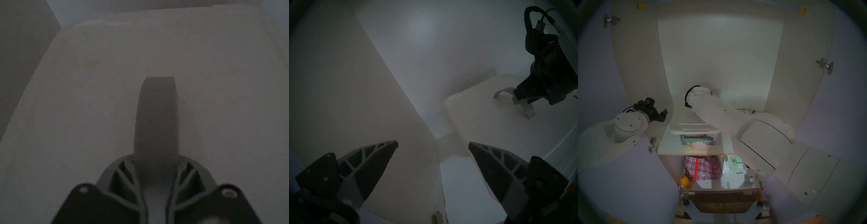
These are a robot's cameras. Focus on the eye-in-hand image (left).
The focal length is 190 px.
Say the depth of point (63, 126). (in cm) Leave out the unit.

16.5

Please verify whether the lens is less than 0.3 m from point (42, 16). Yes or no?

No

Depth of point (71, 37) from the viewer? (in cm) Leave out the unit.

22.3

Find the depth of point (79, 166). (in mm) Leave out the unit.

146

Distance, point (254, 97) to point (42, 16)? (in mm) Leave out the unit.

470

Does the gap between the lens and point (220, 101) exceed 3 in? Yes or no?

Yes

